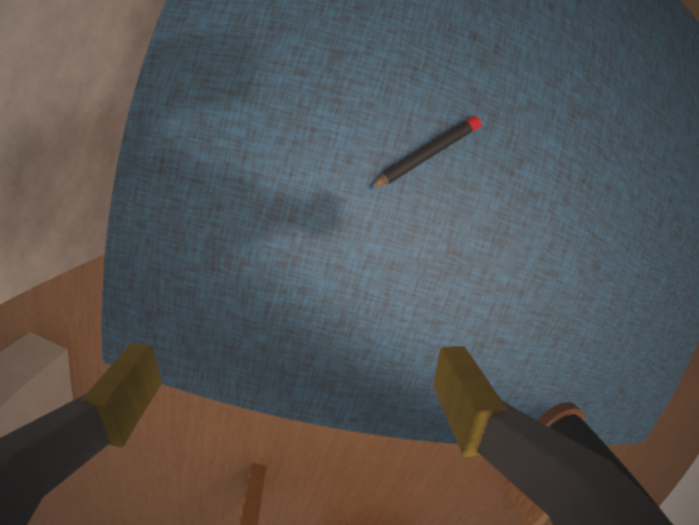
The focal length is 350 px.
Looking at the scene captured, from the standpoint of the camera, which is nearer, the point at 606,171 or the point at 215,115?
the point at 215,115

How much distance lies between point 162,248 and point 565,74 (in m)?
0.452

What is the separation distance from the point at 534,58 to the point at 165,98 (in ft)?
1.199

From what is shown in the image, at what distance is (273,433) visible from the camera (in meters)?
1.315

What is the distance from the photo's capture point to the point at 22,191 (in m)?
0.338

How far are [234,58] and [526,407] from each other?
50.9 cm

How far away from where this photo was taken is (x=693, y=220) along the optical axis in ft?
1.146

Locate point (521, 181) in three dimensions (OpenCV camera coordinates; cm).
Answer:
(17.1, -8.0, 31.4)

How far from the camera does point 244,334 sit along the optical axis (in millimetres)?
327

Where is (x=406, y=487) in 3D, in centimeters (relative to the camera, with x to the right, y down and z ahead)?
(29.8, 111.2, 147.0)

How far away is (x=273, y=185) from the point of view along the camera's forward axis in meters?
0.296

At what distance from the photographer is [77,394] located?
3.952 feet

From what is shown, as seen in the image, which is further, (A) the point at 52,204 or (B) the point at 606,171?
(A) the point at 52,204

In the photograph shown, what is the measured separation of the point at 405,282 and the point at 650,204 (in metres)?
0.356

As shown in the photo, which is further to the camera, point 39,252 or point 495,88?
point 39,252

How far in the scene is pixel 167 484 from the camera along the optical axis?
1367mm

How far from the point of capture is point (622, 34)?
0.278 meters
